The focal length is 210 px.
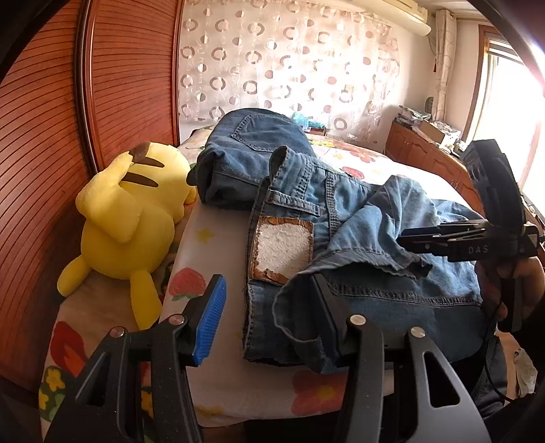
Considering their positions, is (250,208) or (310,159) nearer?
(310,159)

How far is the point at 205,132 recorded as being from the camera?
1133 millimetres

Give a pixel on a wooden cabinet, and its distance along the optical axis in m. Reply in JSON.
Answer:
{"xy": [419, 146], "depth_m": 1.448}

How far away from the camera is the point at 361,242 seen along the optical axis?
0.154 metres

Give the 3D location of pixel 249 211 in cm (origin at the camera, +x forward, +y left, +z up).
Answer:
(23.7, 2.1, 2.1)

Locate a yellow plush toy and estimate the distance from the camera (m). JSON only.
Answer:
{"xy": [133, 218], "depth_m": 0.336}

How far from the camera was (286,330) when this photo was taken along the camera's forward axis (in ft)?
0.369

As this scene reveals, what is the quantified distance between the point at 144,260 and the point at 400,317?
422 millimetres

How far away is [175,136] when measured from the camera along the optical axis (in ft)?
3.487

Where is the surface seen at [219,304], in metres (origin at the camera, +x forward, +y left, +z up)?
(0.102, 0.025, -0.037)

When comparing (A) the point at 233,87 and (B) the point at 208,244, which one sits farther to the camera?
(A) the point at 233,87

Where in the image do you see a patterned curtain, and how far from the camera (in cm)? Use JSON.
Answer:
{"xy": [289, 68], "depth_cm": 148.9}

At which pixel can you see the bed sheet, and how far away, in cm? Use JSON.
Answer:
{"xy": [218, 259], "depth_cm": 19.4}

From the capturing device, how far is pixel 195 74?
146.6 cm

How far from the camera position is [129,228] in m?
0.327

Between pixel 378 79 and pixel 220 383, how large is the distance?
2.361 meters

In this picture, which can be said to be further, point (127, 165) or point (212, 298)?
point (127, 165)

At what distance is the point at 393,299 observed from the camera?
132 millimetres

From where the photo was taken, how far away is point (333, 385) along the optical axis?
0.383 ft

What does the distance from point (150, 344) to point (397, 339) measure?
0.097m

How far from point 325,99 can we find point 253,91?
68.2cm

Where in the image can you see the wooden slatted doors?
[51, 136]
